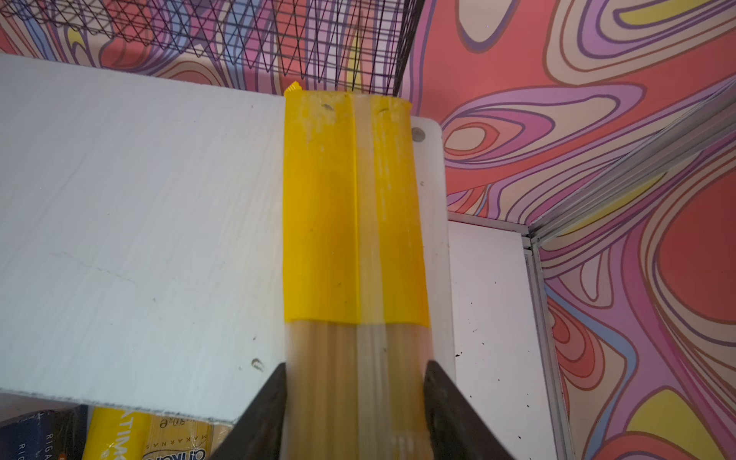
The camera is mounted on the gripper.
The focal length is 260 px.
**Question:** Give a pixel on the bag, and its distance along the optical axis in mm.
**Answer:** (350,219), 127 mm

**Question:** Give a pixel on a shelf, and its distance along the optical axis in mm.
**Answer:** (119,199), 157 mm

